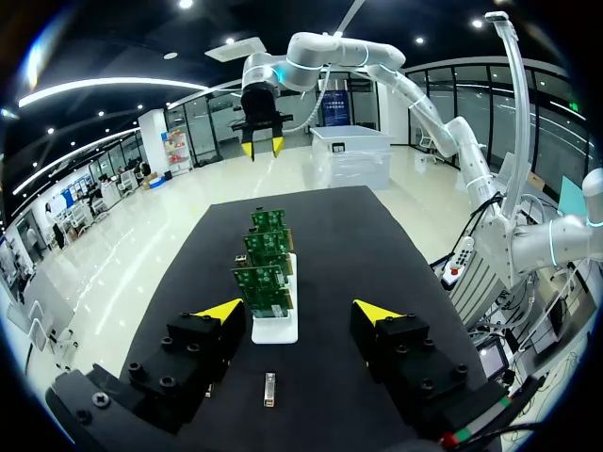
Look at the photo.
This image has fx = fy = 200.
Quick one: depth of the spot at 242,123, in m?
0.38 meters
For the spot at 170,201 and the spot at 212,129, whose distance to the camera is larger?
The spot at 212,129
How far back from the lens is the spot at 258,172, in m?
3.82 meters
